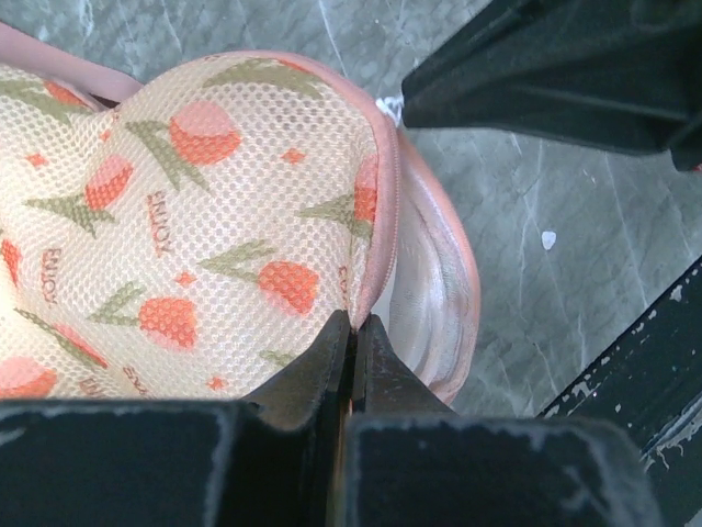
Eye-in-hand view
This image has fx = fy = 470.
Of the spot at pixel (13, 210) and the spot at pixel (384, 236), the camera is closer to the spot at pixel (384, 236).
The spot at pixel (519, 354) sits 0.259 m from the camera.
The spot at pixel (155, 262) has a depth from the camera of 0.165 m.
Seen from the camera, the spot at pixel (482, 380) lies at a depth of 0.258 m.
